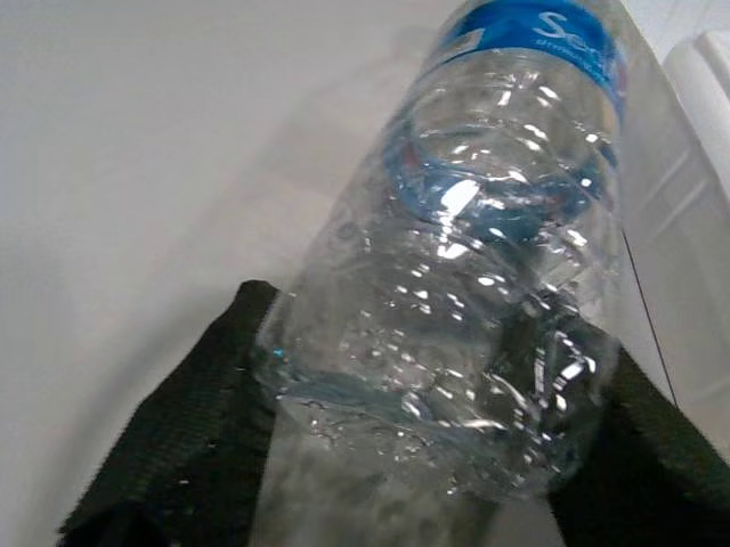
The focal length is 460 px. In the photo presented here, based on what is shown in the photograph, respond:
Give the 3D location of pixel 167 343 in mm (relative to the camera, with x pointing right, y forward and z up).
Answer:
(-49, 113, -19)

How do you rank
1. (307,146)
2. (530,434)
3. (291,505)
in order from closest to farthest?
1. (530,434)
2. (291,505)
3. (307,146)

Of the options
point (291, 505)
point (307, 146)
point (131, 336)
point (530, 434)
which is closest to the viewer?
point (530, 434)

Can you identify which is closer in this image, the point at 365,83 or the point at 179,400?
the point at 179,400

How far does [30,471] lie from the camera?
3.82 inches

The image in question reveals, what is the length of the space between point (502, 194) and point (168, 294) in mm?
88

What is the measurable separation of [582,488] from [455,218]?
0.046 metres

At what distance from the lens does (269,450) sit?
3.11 inches

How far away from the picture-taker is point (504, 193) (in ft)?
0.268

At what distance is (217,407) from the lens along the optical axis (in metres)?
0.063

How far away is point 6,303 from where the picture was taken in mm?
119

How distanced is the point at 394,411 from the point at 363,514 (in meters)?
0.034

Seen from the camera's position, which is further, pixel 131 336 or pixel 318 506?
pixel 131 336

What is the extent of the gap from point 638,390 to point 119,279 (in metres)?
0.121

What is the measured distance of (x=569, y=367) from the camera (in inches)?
2.54

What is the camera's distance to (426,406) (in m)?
0.064

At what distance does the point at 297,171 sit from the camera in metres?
0.146

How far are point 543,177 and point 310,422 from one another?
5.9 centimetres

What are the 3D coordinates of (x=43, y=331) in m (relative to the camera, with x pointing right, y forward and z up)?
(-0.080, 0.115, -0.016)

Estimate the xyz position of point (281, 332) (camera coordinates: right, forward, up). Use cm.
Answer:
(-1.3, 7.2, -1.0)

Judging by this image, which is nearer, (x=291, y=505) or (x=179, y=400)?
(x=179, y=400)

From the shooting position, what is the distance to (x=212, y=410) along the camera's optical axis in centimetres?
6.2
